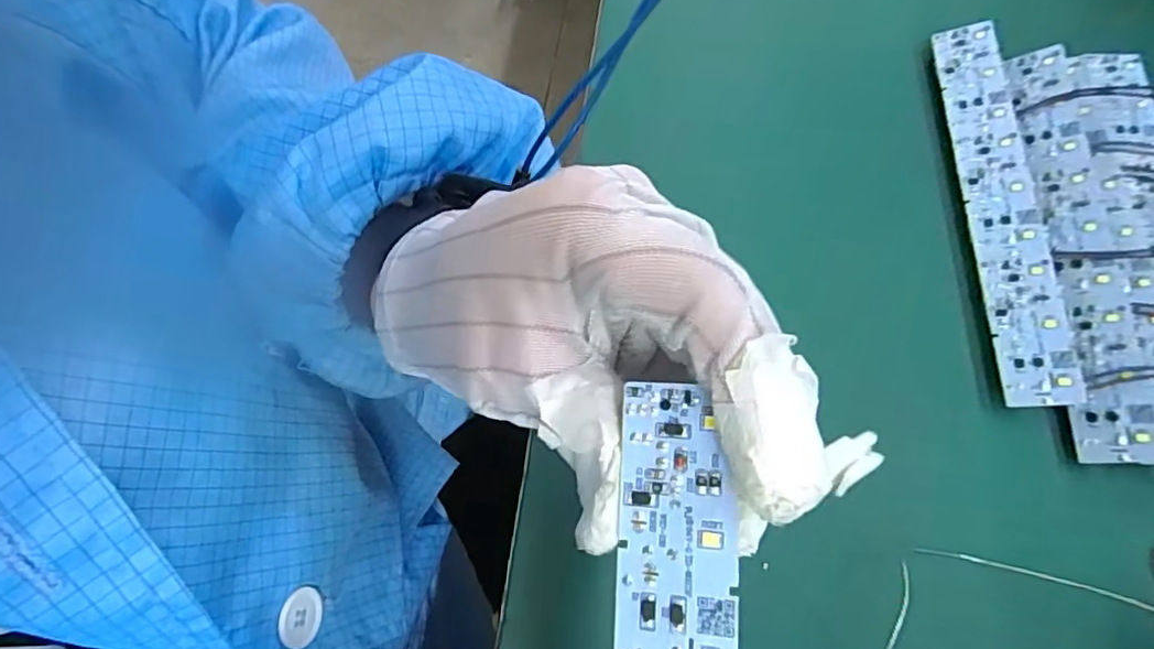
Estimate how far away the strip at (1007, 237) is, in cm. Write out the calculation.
Endpoints: (959, 28), (1048, 407)
Real size ≈ 17.2 cm
Apparent size = √((1048 - 959)² + (407 - 28)²) = 389 px
Focal length ≈ 630 px
Distance = focal length · real size / apparent size = 630 · 17.2 / 389 = 27.9 cm
